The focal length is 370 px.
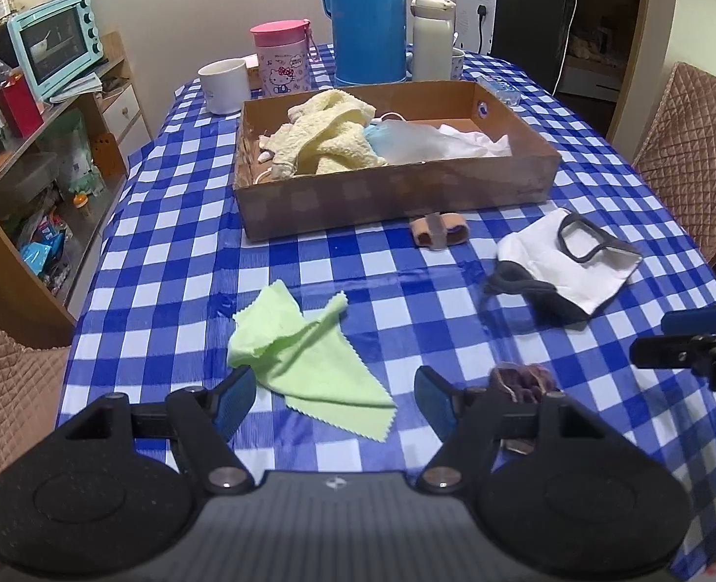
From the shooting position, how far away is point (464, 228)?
32.6 cm

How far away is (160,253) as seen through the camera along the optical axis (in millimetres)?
339

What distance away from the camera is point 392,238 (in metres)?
0.34

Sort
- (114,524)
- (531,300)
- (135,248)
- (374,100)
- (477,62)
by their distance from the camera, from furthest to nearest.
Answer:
1. (477,62)
2. (374,100)
3. (135,248)
4. (531,300)
5. (114,524)

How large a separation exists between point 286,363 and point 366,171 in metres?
0.17

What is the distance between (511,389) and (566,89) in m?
3.43

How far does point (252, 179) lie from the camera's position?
0.39m

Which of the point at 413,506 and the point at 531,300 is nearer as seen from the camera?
the point at 413,506

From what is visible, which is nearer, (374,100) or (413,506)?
(413,506)

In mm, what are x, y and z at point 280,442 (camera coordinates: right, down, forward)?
(-51, 102, 228)

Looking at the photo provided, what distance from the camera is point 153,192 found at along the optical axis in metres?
0.40

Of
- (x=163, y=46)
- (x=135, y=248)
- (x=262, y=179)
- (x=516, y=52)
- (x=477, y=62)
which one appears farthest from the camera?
(x=163, y=46)

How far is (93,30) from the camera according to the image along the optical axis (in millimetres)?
749

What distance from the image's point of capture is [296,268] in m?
0.32

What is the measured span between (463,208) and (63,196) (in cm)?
116.3

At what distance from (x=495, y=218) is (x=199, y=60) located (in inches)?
48.43

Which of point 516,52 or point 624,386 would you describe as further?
point 516,52

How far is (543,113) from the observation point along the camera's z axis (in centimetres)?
54.9

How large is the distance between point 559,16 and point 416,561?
1.32 m

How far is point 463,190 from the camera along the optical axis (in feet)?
1.13

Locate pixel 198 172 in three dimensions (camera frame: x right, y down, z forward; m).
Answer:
(-0.207, -0.155, 0.428)

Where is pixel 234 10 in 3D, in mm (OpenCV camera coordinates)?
(-402, -951, 914)

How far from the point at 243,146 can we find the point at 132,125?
1070mm
